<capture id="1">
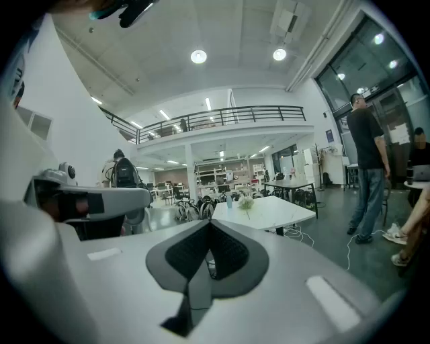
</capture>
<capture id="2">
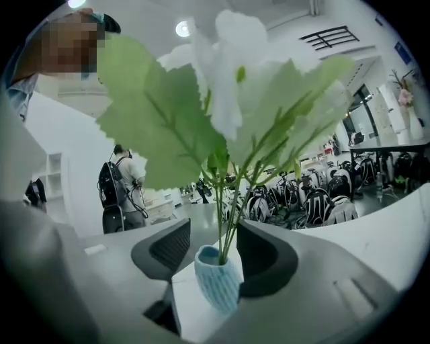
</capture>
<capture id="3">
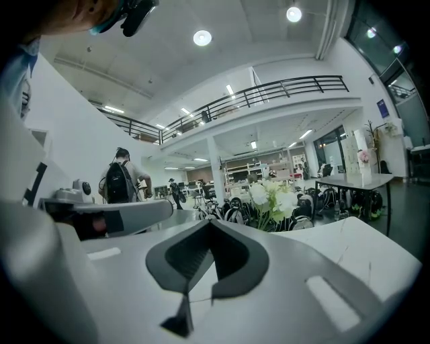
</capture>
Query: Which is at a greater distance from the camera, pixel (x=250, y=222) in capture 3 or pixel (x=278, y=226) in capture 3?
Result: pixel (x=250, y=222) in capture 3
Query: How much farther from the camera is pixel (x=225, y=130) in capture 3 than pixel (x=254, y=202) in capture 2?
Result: 134 centimeters
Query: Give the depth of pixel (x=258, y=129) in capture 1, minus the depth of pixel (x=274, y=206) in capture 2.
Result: 184 centimeters
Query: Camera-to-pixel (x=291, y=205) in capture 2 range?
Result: 125 centimeters
